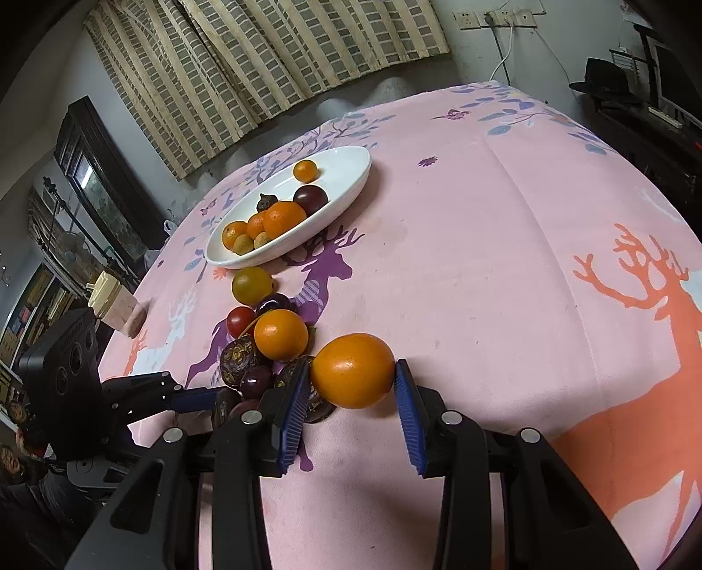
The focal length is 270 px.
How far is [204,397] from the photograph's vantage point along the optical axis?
0.580 ft

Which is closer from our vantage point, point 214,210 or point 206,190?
point 214,210

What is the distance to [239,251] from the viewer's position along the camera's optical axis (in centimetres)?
30.0

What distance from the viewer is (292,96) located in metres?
0.784

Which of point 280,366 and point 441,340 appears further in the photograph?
point 280,366

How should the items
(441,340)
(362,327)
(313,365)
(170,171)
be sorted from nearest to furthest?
(313,365) < (441,340) < (362,327) < (170,171)

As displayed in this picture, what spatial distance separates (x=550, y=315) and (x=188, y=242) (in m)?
0.626

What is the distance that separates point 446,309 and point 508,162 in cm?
18.5

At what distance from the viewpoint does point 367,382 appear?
11.1cm

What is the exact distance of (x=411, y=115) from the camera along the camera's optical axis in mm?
438

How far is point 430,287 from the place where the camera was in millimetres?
177

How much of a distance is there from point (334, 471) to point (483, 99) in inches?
23.30

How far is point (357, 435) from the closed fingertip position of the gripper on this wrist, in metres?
0.039

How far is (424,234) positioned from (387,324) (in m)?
0.085

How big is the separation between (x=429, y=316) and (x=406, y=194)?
0.498ft

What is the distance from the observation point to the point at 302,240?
0.834 feet

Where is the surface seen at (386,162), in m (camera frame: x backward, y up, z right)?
(-0.331, 0.184, 0.046)

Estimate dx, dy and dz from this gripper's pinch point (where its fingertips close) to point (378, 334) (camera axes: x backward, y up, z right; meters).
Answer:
(-0.044, 0.014, 0.016)

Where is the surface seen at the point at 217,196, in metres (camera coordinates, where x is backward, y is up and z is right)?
(-0.638, 0.282, -0.371)

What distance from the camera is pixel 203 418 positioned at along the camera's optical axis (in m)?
0.191

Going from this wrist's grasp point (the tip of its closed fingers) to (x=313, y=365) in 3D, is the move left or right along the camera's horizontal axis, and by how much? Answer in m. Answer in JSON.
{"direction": "left", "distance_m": 0.020}

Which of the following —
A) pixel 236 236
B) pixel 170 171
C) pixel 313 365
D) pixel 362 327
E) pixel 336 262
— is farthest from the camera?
pixel 170 171

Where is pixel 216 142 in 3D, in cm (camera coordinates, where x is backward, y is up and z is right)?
(-91.0, 66.9, -58.2)

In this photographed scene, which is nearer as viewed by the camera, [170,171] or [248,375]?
[248,375]

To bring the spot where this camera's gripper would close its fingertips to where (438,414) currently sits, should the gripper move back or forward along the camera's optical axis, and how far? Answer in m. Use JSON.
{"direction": "back", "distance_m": 0.048}

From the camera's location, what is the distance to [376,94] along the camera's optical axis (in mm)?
847

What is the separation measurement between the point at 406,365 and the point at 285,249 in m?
0.183
